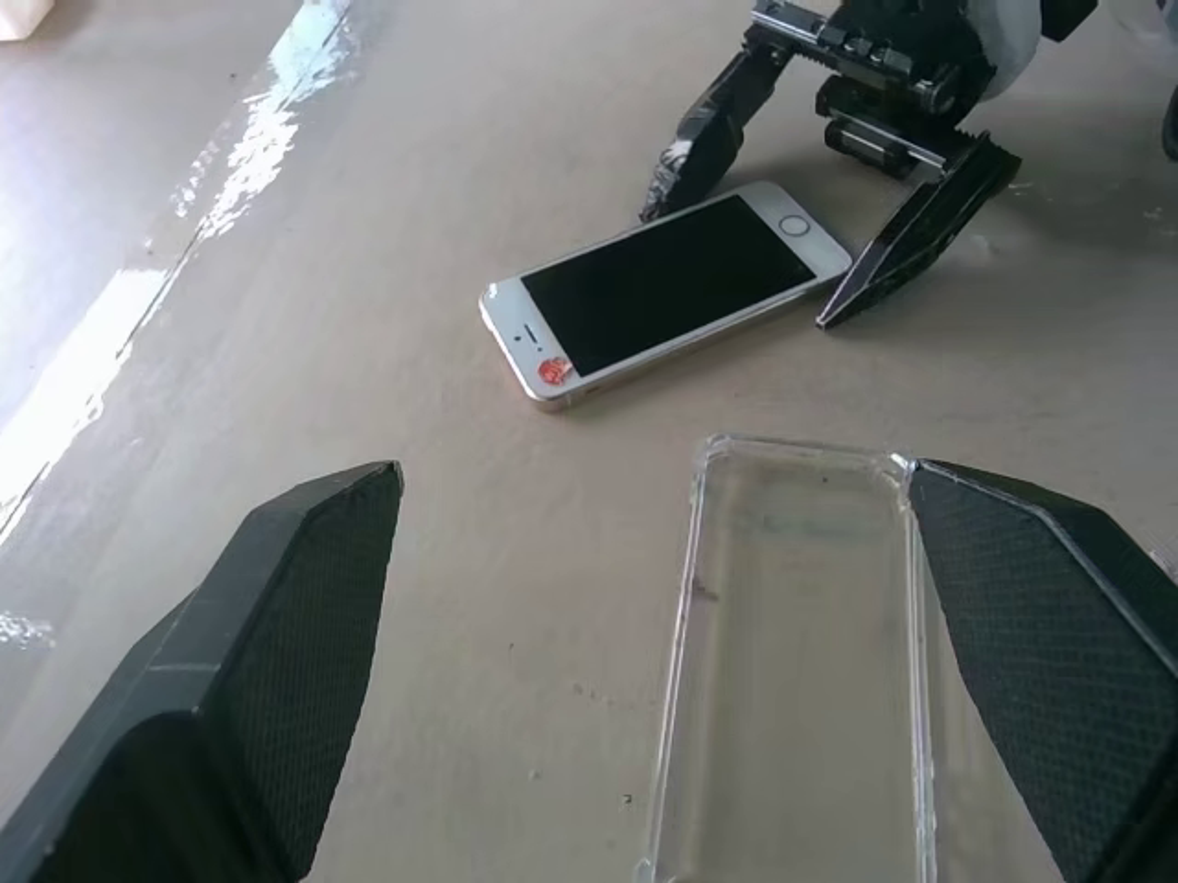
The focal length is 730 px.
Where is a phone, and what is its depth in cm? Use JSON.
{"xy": [586, 321], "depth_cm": 24.4}
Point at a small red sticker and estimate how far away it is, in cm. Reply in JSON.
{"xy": [554, 368], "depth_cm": 23.5}
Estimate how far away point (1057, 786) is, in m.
0.071
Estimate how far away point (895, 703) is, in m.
0.173
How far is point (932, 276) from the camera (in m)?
0.249
